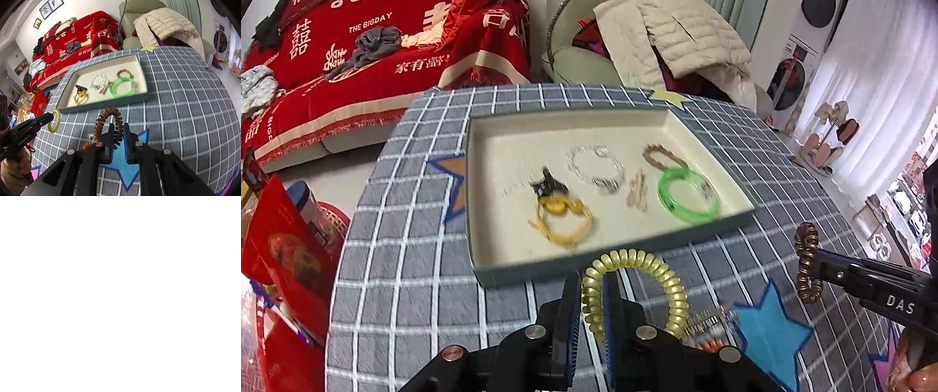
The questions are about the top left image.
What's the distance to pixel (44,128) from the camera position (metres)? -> About 0.279 m
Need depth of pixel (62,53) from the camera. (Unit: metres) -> About 1.438 m
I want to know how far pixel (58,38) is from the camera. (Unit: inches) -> About 49.3 in
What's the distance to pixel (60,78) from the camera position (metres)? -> About 1.346 m
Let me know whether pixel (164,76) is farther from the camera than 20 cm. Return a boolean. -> True
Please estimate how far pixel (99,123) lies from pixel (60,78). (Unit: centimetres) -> About 163.3 cm
